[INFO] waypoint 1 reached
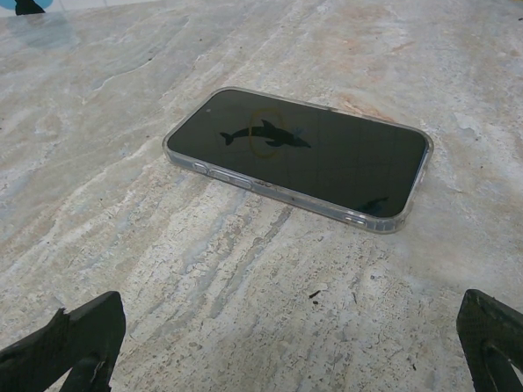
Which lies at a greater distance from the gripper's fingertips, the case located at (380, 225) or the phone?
phone
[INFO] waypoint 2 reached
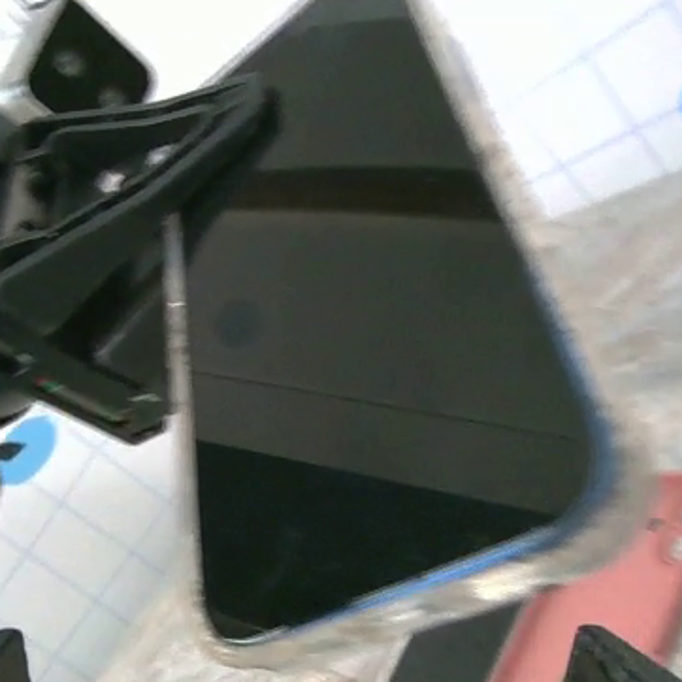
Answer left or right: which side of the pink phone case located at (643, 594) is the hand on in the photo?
left
